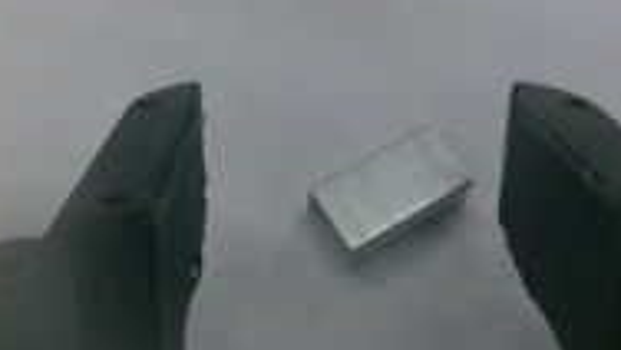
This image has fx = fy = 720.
[request] Is pixel (216,232) less than 50mm away from where the picture was taken?
[reply] Nope
[request] Is pixel (384,57) less than 90mm away from where the picture was taken?
[reply] Nope
[request] Is pixel (530,18) less than 87mm away from where the picture was taken?
[reply] Nope
[request] Is pixel (44,163) less than 240mm away from where the picture was taken?
[reply] Yep
[request] Is pixel (596,130) less than 100mm away from where the picture was taken?
[reply] Yep
[request] Is pixel (156,97) less than 200mm away from where the picture was taken?
[reply] Yep
